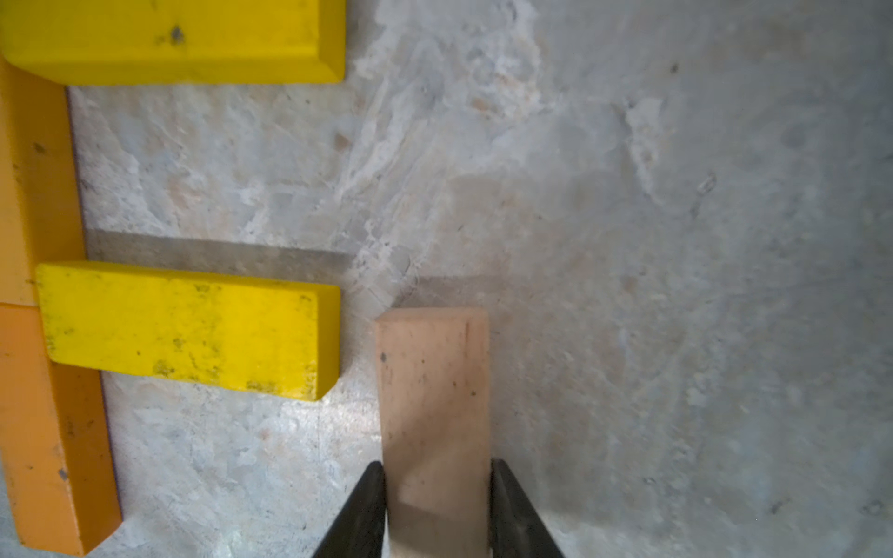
1. Is the yellow block at (246, 334) at a distance of less than 3cm from the tips of the gripper fingers? True or false?
False.
